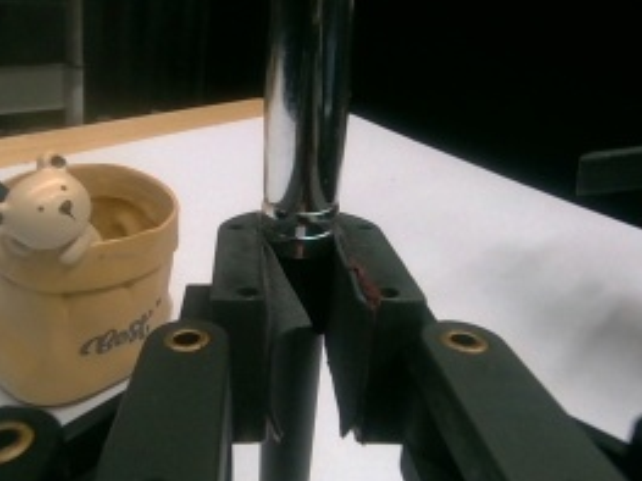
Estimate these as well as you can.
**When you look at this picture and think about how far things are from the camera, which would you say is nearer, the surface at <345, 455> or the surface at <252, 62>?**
the surface at <345, 455>

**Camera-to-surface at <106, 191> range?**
23.4 cm

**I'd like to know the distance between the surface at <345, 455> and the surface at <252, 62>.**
142.2 cm

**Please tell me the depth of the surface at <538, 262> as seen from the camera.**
42.0 cm

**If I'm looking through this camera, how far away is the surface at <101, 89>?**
200.4 cm

